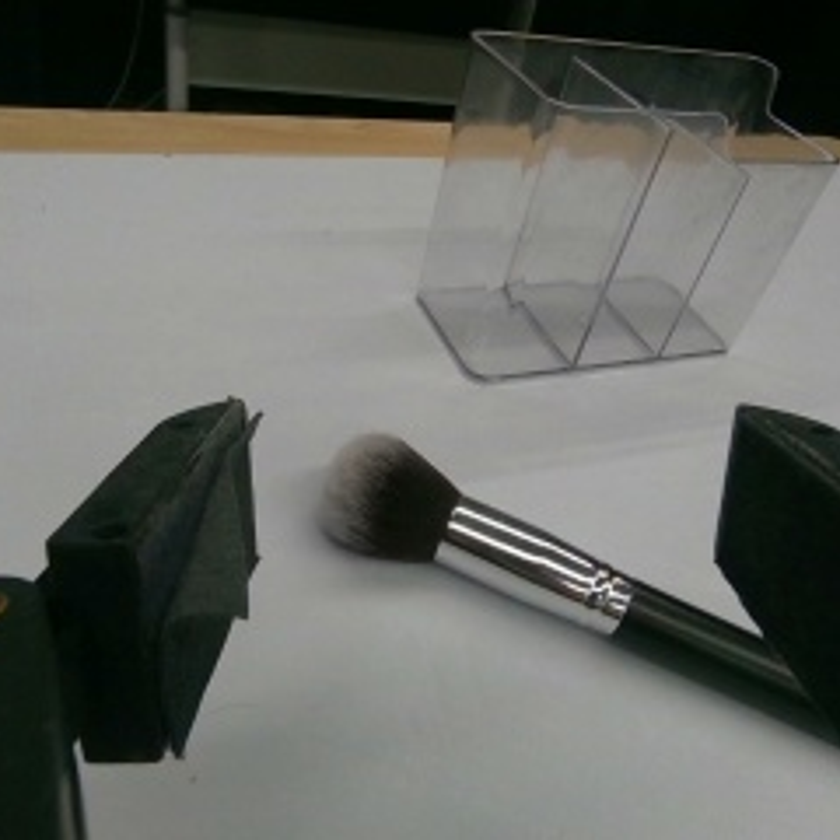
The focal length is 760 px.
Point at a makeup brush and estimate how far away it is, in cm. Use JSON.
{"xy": [400, 516], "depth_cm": 20.2}
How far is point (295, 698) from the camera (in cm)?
17.0
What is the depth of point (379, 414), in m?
0.251
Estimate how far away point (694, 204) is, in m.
0.251
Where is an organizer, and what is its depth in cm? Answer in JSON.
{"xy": [631, 183], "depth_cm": 23.4}
